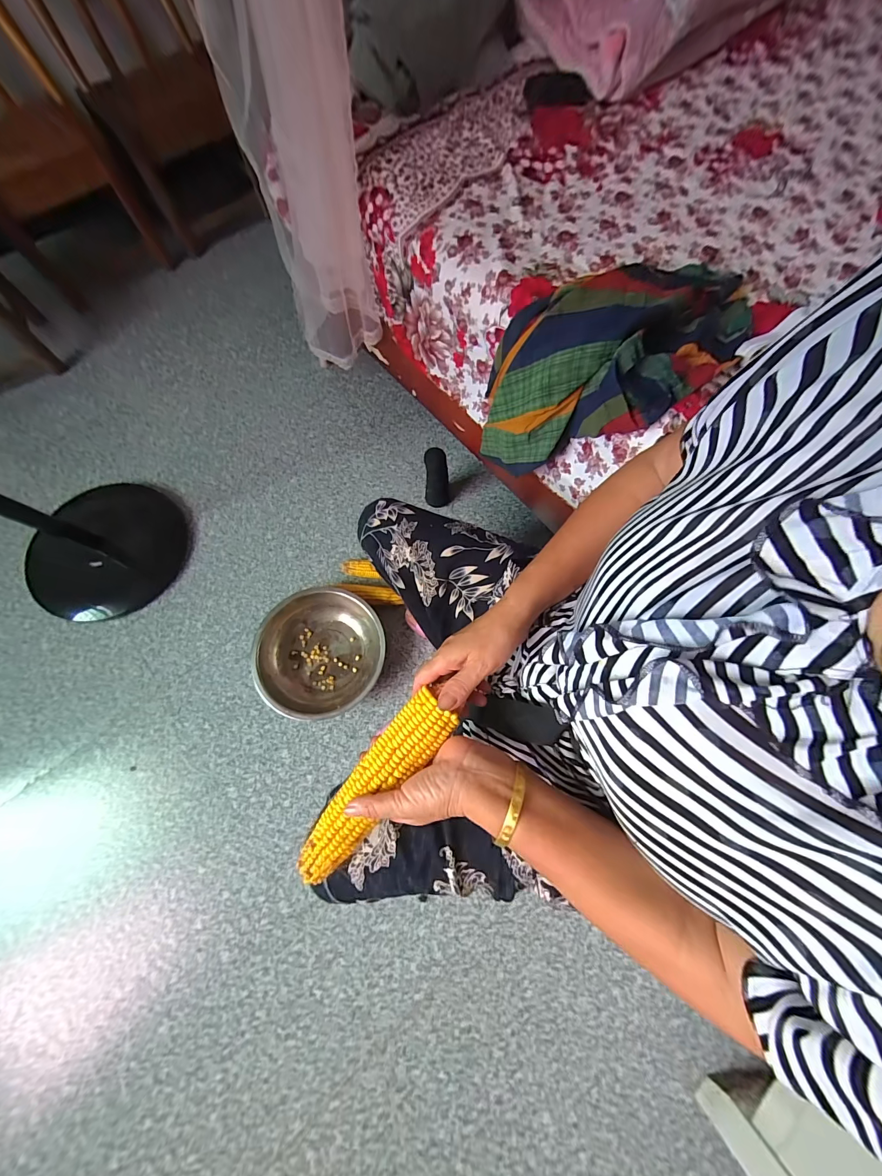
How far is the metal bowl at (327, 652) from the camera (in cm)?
84.0
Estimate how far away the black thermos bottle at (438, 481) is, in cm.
92.9
